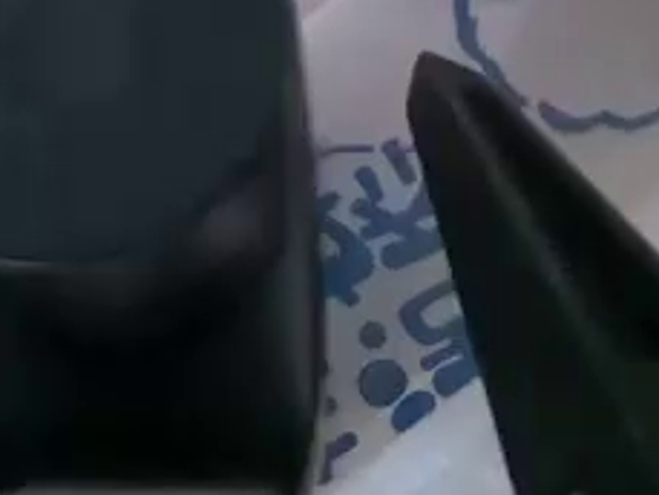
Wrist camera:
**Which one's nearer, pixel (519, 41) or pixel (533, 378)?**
Pixel (533, 378).

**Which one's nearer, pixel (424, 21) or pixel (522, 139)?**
Pixel (522, 139).

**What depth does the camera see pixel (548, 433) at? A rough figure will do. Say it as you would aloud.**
Ninety-seven millimetres.

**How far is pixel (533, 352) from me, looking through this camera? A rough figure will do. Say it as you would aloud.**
Ninety-nine millimetres.

